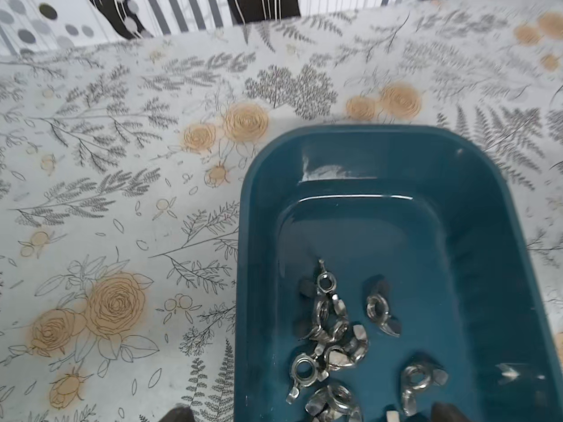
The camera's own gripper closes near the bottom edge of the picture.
Question: how far left-right is the floral cloth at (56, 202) relative to the hand
(in cm) Just the number. Count right as positive.
Answer: -19.2

Question: How far ahead, along the approach direction, is the floral cloth from the gripper fingers in cm? Just the number.
Answer: 16.0

